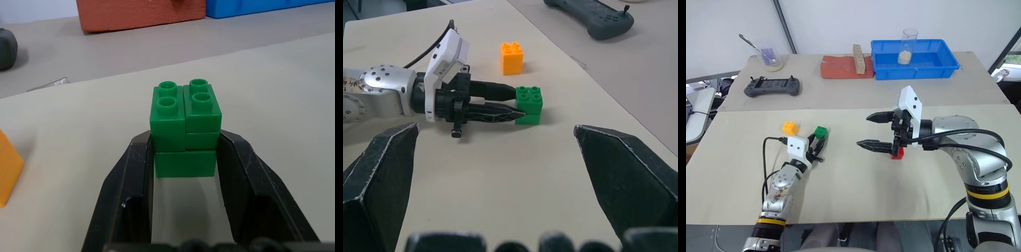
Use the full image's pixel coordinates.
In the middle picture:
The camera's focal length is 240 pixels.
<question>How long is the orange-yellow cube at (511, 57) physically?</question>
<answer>5.0 centimetres</answer>
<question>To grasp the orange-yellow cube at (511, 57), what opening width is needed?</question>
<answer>3.3 centimetres</answer>
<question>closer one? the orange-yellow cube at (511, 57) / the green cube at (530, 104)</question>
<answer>the green cube</answer>
